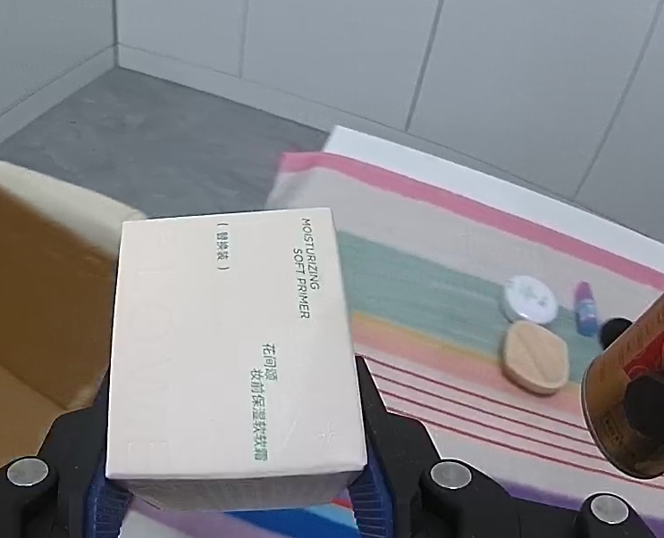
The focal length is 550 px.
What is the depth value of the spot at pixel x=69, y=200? about 37.3 centimetres
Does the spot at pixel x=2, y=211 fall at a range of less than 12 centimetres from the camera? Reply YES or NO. NO
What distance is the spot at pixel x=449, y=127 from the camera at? about 131.7 centimetres
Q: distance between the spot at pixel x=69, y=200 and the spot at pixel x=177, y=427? about 34.4 centimetres
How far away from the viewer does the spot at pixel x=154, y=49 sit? about 144.6 centimetres
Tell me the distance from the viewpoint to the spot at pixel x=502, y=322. about 47.8 centimetres
